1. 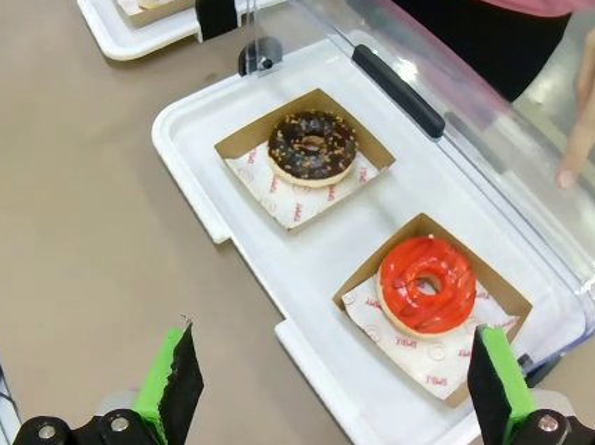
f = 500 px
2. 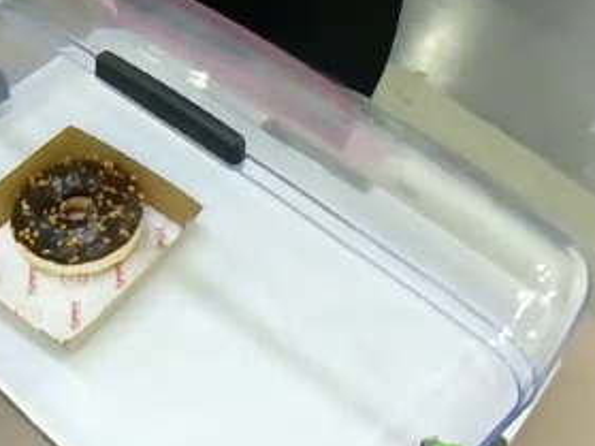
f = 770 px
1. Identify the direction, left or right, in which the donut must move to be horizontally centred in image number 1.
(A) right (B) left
B
